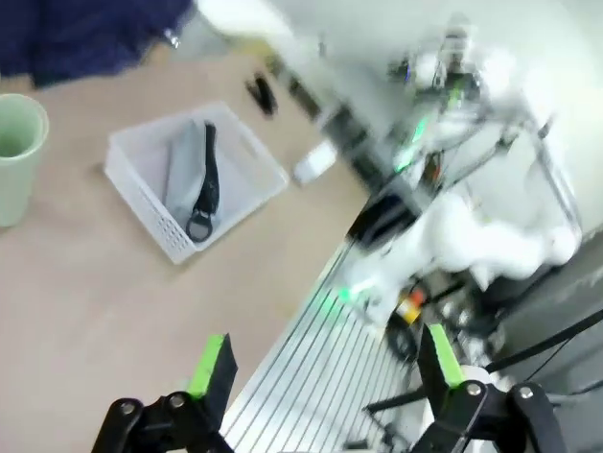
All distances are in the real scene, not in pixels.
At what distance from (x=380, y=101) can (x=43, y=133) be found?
2029 mm

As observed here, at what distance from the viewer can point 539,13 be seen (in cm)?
191.2

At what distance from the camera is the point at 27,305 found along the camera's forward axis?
1.008ft

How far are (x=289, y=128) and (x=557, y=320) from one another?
2817 millimetres

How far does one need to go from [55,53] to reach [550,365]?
3.267 metres

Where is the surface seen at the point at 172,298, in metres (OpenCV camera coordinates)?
(-0.183, 0.099, 0.458)

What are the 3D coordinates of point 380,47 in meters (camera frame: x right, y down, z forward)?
(0.630, -1.462, 2.519)

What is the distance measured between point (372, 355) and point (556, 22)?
2.901m

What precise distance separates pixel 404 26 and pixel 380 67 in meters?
0.410

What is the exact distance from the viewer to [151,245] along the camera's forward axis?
18.76 inches

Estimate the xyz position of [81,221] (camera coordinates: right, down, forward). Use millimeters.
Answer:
(-304, -11, 414)

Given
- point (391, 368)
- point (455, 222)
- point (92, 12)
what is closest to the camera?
point (92, 12)

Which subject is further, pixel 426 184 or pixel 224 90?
pixel 426 184

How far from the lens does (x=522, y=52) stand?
6.937ft

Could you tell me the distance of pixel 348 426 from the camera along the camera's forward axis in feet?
2.158

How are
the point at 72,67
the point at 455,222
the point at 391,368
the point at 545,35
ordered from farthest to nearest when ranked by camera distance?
1. the point at 545,35
2. the point at 391,368
3. the point at 455,222
4. the point at 72,67

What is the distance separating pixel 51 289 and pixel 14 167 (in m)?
0.167

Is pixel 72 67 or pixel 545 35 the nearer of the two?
pixel 72 67

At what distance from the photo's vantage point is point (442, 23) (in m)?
2.272

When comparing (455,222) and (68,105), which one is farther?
(455,222)

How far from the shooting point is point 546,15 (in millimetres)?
1888

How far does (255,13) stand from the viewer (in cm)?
127.7

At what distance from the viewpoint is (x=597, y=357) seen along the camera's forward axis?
1.766 m
